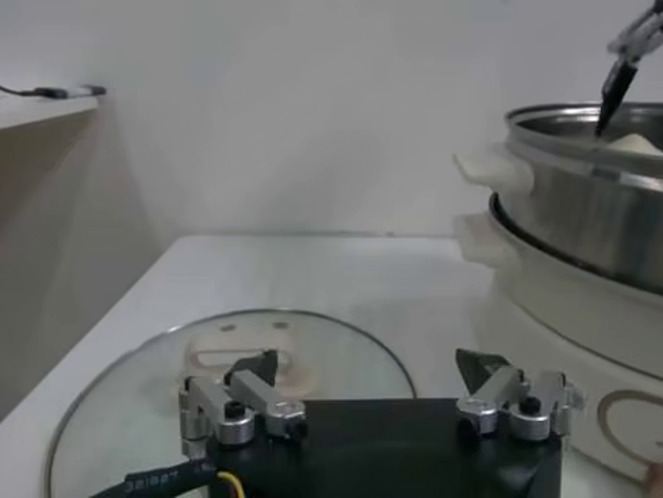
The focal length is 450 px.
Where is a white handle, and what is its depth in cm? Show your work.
Location: (505, 173)
Endpoints: (458, 168), (531, 168)
Size in the image = 531 − 458 = 73 px
Actual size ≈ 4.9 cm
Distance = focal length × actual size / size in the image = 450 × 4.9 / 73 = 30.2 cm
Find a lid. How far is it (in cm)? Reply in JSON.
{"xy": [117, 436], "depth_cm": 33.5}
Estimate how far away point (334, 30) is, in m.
0.57
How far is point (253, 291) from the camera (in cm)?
53.2
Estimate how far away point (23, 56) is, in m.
0.60
